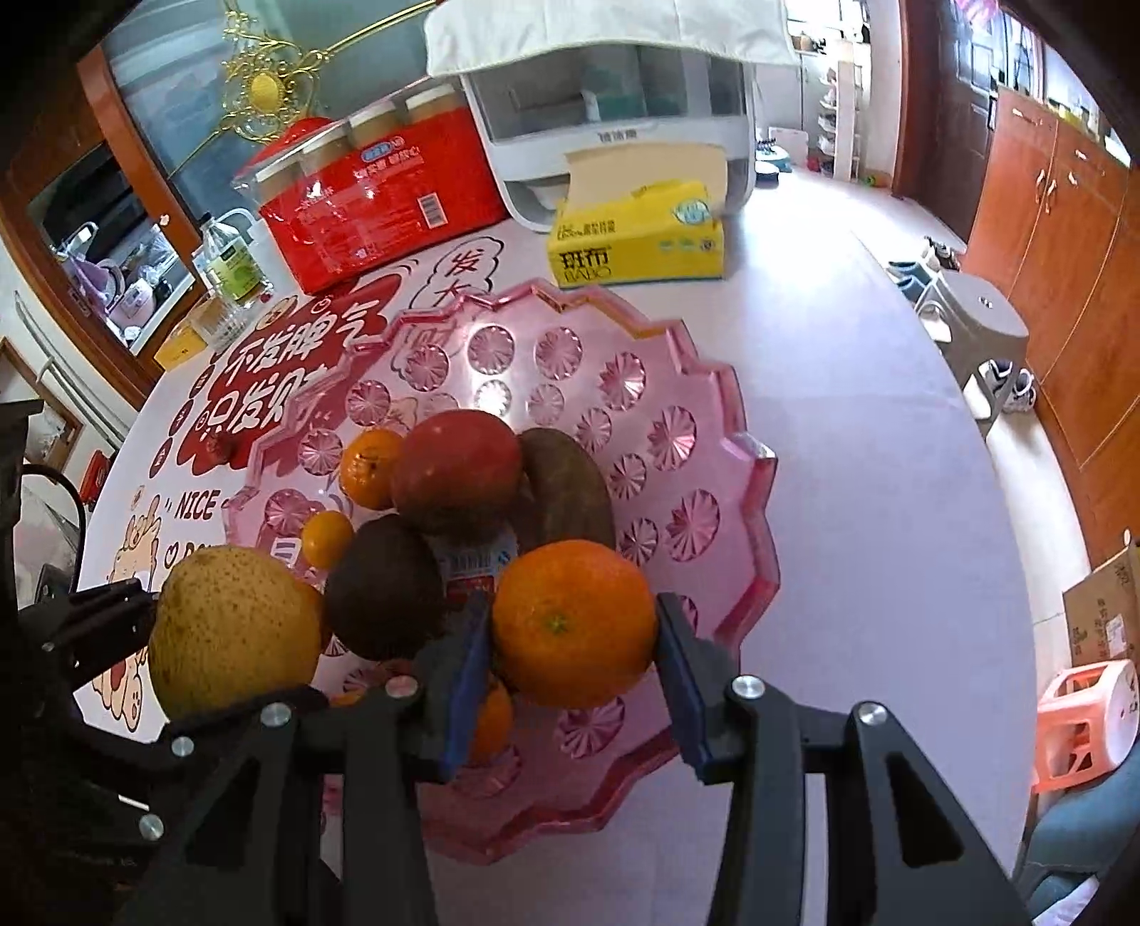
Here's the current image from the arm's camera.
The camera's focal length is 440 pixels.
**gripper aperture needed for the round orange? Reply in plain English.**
The real-world width of the round orange is close to 4.1 centimetres.

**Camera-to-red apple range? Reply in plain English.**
The depth of the red apple is 18.2 centimetres.

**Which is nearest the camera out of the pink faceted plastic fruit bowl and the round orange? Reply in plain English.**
In the comparison between the pink faceted plastic fruit bowl and the round orange, the closer to the camera is the round orange.

